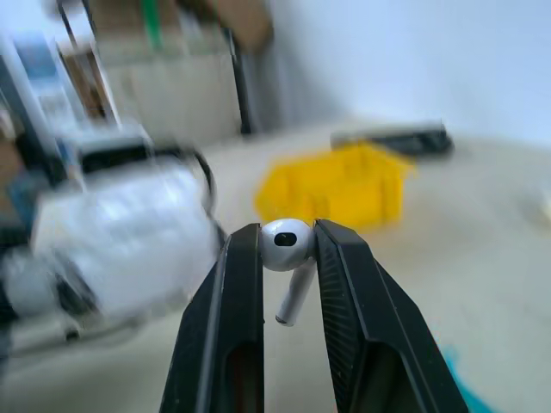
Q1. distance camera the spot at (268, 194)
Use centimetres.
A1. 47.8 centimetres

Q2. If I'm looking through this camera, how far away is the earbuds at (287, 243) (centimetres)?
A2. 9.6 centimetres

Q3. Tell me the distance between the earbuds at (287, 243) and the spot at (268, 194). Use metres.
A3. 0.383 metres

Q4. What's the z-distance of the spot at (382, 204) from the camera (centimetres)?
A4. 41.9 centimetres

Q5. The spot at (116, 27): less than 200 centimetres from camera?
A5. yes

